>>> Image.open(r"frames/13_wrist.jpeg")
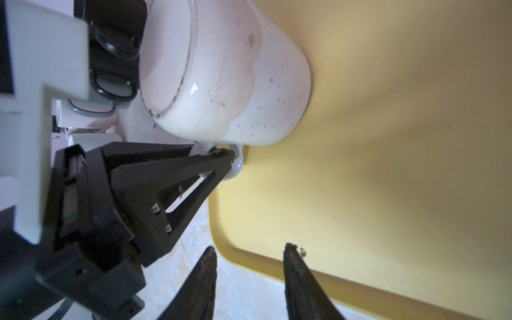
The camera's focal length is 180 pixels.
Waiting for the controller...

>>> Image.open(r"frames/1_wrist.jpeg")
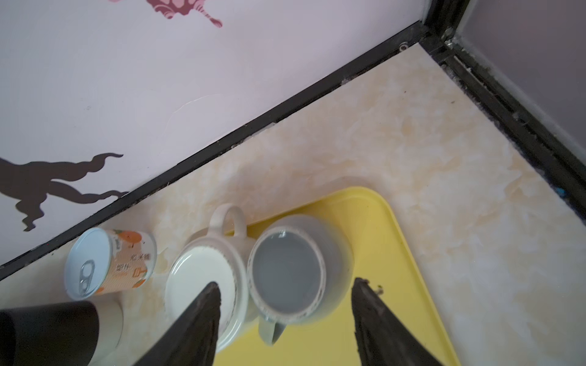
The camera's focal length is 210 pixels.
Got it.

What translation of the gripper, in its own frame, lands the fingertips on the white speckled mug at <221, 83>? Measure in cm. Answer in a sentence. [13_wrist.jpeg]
The move is 1.2 centimetres to the left, 7.6 centimetres up and 3.0 centimetres forward.
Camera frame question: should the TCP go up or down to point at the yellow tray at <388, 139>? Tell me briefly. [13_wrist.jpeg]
Looks like up.
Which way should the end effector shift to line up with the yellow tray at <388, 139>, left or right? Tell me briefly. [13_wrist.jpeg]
Hmm, right.
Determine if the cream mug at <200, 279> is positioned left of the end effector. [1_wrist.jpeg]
Yes.
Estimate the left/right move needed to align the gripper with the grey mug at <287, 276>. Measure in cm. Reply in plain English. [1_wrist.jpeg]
0.3 centimetres to the right to line up with the grey mug at <287, 276>.
